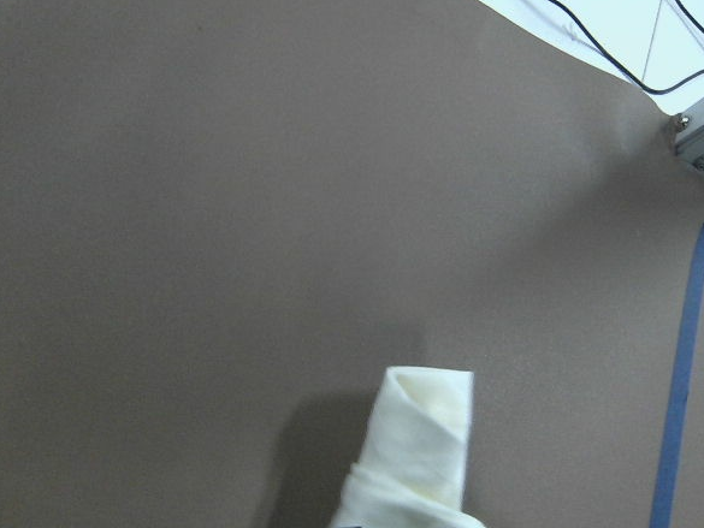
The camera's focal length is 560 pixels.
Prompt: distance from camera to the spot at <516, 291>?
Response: 0.253 m.

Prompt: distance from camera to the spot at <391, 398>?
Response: 0.201 m.

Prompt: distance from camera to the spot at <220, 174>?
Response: 0.231 m.

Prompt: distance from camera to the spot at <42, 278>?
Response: 0.198 m.

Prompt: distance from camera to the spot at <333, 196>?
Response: 0.243 m.

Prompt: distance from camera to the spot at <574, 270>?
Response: 0.267 m.

